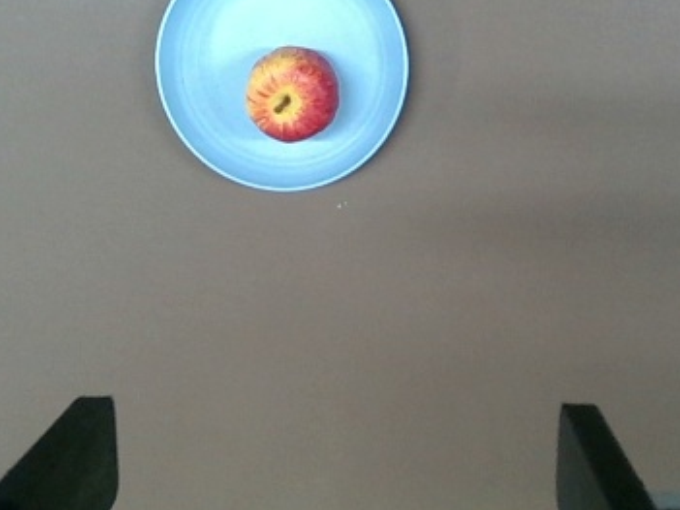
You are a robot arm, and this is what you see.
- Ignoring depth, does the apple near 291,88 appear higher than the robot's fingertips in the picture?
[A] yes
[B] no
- A
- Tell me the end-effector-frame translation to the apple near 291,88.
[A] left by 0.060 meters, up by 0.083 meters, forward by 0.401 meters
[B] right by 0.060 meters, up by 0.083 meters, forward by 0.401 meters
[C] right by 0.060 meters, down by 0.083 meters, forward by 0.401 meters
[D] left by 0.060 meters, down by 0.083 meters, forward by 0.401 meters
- A
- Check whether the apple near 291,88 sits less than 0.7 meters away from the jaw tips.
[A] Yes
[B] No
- A
